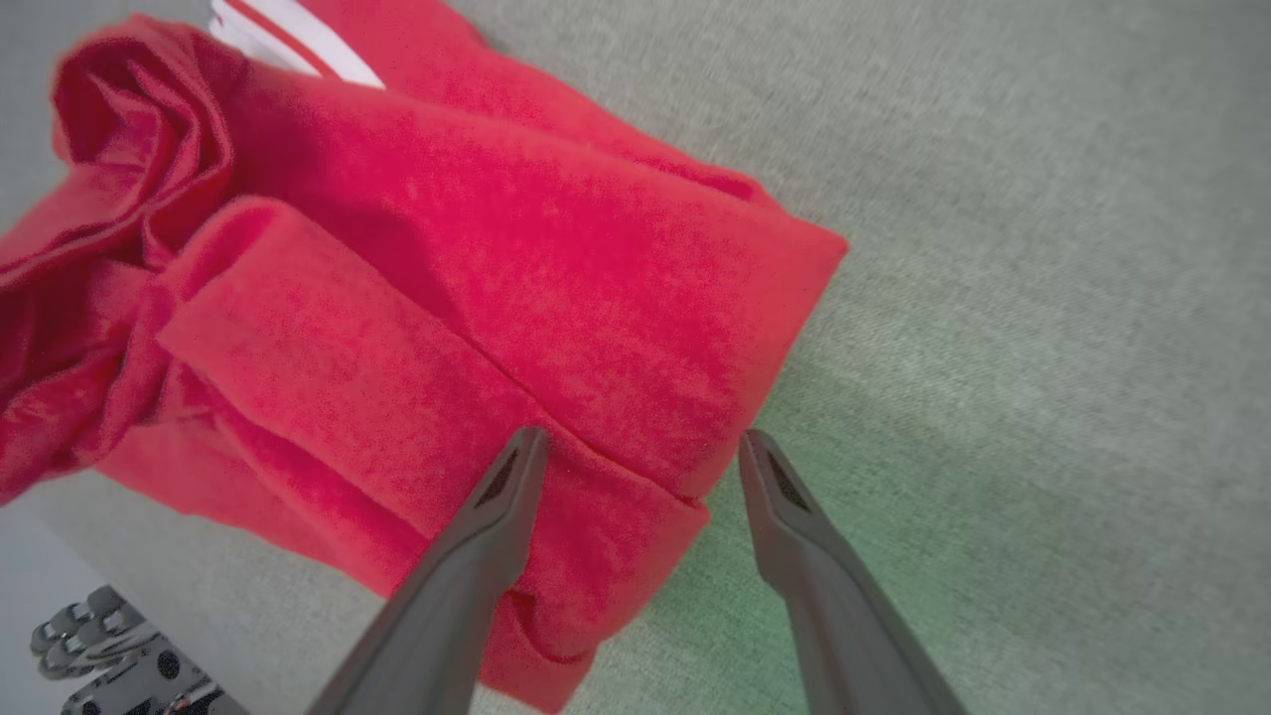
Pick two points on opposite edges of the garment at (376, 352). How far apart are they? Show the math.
Actual span ≈ 15.6 cm
Opposite edges: (299, 551), (493, 52)
Span in the image = √((493 − 299)² + (551 − 52)²) = 535 px
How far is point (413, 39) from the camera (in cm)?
13.8
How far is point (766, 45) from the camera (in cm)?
13.6
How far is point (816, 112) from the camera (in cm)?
13.2
